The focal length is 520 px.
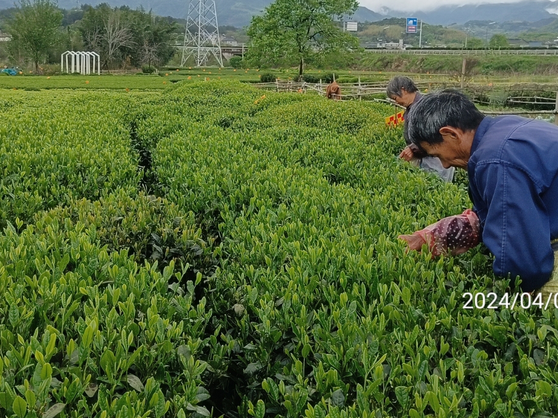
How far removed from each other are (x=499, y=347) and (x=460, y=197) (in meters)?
1.99

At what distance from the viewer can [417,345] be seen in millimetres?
2136

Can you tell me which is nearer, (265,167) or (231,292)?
(231,292)

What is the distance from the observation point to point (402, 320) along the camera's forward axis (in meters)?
2.32

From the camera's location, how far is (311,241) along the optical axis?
10.1 feet

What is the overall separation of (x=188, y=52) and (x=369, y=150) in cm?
7034

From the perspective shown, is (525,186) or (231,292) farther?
(231,292)

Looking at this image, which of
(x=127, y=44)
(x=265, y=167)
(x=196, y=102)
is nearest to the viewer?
(x=265, y=167)

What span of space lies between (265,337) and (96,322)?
0.73 m

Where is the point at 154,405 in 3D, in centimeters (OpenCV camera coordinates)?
(-41, 64, 174)

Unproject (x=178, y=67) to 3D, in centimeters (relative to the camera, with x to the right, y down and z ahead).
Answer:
(-1235, -1737, 6247)

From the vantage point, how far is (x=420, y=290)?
2.54 metres

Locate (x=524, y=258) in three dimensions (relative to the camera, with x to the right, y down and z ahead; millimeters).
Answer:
(1023, 203, 2271)

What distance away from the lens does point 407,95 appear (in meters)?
6.75

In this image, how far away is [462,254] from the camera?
2.92m

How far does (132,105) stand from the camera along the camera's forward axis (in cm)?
1231

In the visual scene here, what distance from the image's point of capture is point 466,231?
281 cm

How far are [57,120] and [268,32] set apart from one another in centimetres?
2543

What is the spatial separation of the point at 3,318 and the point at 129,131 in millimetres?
6135

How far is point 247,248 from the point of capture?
319cm

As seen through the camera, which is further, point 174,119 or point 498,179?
point 174,119

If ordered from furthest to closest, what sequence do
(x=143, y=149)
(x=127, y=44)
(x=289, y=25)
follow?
1. (x=127, y=44)
2. (x=289, y=25)
3. (x=143, y=149)

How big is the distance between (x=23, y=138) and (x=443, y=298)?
517cm
